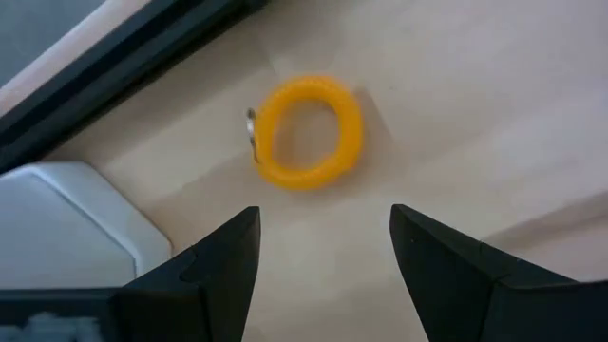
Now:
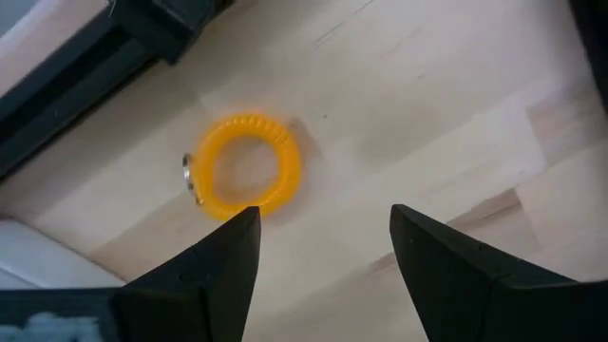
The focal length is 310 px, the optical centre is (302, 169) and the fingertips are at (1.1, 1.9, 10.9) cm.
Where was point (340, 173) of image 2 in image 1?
[403, 150]
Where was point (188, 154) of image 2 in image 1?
[252, 110]
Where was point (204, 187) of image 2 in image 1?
[264, 147]
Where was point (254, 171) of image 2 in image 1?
[314, 136]
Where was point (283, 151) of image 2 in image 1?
[346, 119]
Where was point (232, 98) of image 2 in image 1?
[302, 61]
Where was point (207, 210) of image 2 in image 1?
[263, 171]
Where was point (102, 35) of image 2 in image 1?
out of view
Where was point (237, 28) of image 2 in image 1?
out of view
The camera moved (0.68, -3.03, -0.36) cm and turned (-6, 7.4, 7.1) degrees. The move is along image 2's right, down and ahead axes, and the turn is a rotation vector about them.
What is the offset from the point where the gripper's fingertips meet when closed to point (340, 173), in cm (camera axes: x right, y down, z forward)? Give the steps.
In image 1: (403, 150)
Lens distortion: small
With the camera's turn undone = (403, 150) rotated by (6, -7.4, -7.1) degrees = (356, 109)
Disparity in y = 109 − 173 = -64 px
Pixels from centre = 109 − 169 = -60 px
Depth = (focal length × move down − pixels from centre × move ahead) ÷ disparity = (310 × (-3.03) − (-60) × (-0.36)) ÷ (-64) = (-939.3 − 21.6) ÷ (-64) = -960.9 ÷ (-64) = 15.0 cm
Right of the camera = (x − centre x) × depth ÷ focal length = (340 − 302) × 15.0 ÷ 310 = 1.8 cm
Down from the camera = (y − centre y) × depth ÷ focal length = (173 − 169) × 15.0 ÷ 310 = 0.2 cm
From the fingertips = (right, down, depth) − fingertips = (1.8, 0.2, 15.0) − (1.1, 1.9, 10.9) = (0.7, -1.7, 4.1) cm
Between the fingers? no
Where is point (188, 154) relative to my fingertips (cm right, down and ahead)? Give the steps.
In image 1: (252, 110)
Lens distortion: small
With the camera's turn undone = (252, 110) rotated by (6, -7.4, -7.1) degrees = (199, 83)
Disparity in y = 83 − 154 = -71 px
Pixels from centre = 83 − 169 = -86 px
Depth = (focal length × move down − pixels from centre × move ahead) ÷ disparity = (310 × (-3.03) − (-86) × (-0.36)) ÷ (-71) = (-939.3 − 30.96) ÷ (-71) = -970.26 ÷ (-71) = 13.7 cm
Right of the camera = (x − centre x) × depth ÷ focal length = (188 − 302) × 13.7 ÷ 310 = -5.0 cm
Down from the camera = (y − centre y) × depth ÷ focal length = (154 − 169) × 13.7 ÷ 310 = -0.7 cm
From the fingertips = (right, down, depth) − fingertips = (-5.0, -0.7, 13.7) − (1.1, 1.9, 10.9) = (-6.1, -2.6, 2.8) cm
Between the fingers? no
